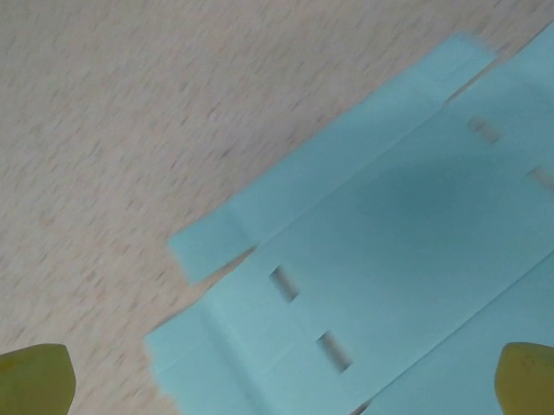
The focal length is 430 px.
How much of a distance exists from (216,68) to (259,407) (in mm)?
237

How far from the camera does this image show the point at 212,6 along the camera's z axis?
35.4 cm

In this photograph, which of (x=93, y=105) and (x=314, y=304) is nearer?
(x=314, y=304)

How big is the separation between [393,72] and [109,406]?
27.0cm

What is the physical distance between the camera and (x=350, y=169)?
0.854 ft

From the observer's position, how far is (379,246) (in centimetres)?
23.7

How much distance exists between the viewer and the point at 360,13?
0.309 metres

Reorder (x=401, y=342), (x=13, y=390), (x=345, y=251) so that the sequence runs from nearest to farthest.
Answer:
(x=13, y=390)
(x=401, y=342)
(x=345, y=251)

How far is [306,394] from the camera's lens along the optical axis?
21.8 cm

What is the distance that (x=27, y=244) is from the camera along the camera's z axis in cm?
30.5

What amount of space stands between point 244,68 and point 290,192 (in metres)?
0.113

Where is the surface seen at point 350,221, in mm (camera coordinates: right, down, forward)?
(42, 8, 247)

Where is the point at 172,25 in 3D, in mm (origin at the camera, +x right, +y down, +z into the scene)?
(-88, -153, 357)

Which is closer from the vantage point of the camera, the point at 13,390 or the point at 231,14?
the point at 13,390

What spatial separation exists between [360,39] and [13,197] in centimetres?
28.5

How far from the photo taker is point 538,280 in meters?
0.210

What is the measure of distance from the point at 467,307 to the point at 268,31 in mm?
239

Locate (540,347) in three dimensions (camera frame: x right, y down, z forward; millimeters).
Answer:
(53, 28, 84)

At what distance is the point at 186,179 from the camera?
0.291 meters

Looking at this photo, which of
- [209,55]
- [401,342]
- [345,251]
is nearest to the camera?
[401,342]

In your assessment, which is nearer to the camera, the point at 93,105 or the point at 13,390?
the point at 13,390

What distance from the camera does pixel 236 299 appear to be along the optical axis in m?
0.247

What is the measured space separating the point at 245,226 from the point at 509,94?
177 mm
